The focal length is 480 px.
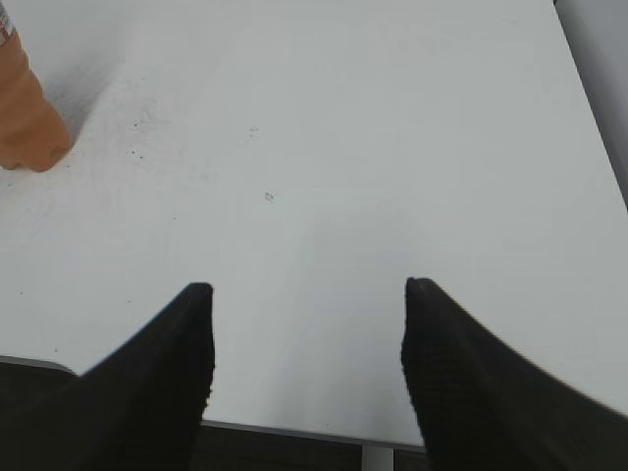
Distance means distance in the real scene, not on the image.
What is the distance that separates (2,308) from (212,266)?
14.8 cm

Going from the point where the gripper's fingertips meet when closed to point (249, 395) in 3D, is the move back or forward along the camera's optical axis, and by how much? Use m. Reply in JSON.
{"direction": "forward", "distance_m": 0.199}

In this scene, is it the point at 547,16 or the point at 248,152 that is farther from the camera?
the point at 547,16

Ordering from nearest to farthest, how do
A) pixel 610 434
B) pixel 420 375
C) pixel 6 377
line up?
pixel 610 434, pixel 420 375, pixel 6 377

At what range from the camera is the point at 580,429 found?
6.3cm

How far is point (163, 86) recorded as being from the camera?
0.49 meters

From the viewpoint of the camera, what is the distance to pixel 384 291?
37.0cm

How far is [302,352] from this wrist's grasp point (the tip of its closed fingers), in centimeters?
22.9

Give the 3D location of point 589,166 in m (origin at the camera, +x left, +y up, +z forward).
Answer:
(-0.257, 0.048, 0.457)

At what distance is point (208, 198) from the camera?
41.3 centimetres

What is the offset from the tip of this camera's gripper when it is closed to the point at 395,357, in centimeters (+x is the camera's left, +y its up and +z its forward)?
(-5.7, -7.3, 21.9)

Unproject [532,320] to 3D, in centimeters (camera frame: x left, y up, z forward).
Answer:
(-16.1, -7.7, 36.2)

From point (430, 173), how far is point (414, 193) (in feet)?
0.10

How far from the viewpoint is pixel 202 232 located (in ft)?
1.29

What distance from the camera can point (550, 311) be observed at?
0.37 metres

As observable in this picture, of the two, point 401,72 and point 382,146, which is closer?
point 382,146

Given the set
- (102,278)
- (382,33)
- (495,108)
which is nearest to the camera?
(102,278)

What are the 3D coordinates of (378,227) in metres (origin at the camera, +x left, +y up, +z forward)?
(-0.052, -0.008, 0.405)

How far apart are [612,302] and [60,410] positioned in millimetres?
405

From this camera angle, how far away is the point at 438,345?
3.69 inches

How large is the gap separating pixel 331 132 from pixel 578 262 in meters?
0.24

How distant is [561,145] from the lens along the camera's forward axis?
471 millimetres

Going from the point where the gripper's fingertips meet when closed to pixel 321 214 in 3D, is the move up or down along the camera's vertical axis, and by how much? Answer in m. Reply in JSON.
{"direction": "up", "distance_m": 0.028}

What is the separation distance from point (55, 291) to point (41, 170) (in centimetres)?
12.4

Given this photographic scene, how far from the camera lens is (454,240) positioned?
40.1 cm

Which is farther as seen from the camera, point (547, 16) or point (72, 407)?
point (547, 16)

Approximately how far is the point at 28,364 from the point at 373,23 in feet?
1.61
